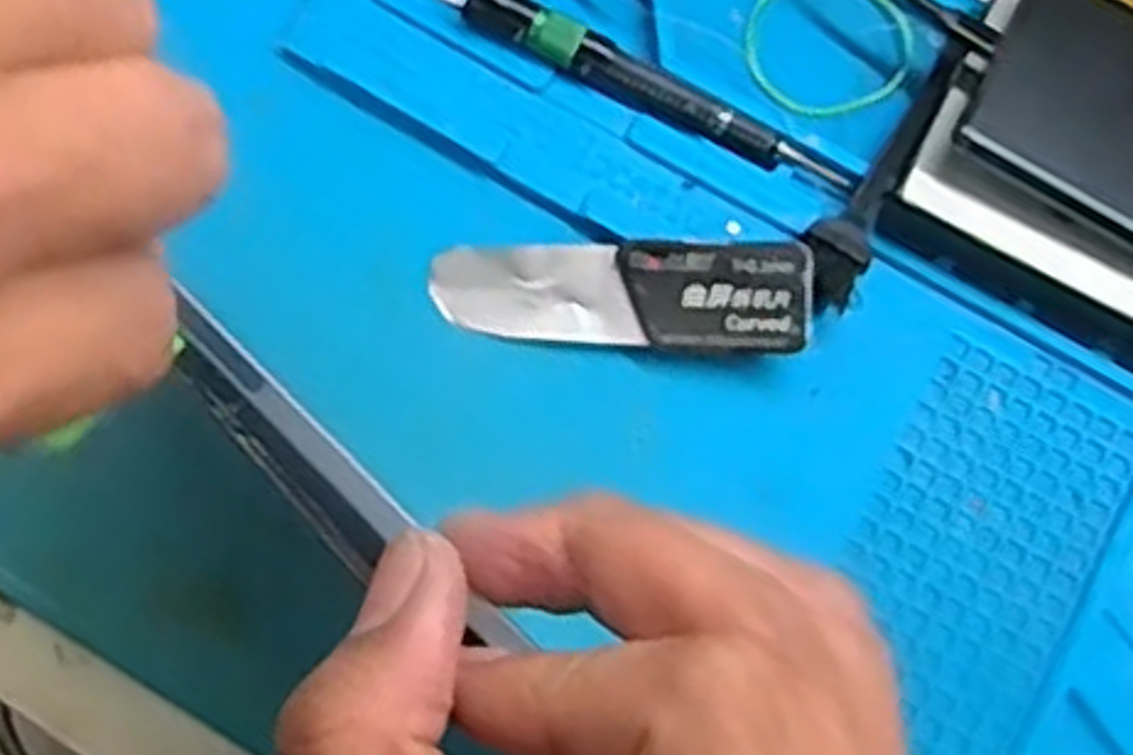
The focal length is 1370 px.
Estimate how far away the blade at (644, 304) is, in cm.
41.4
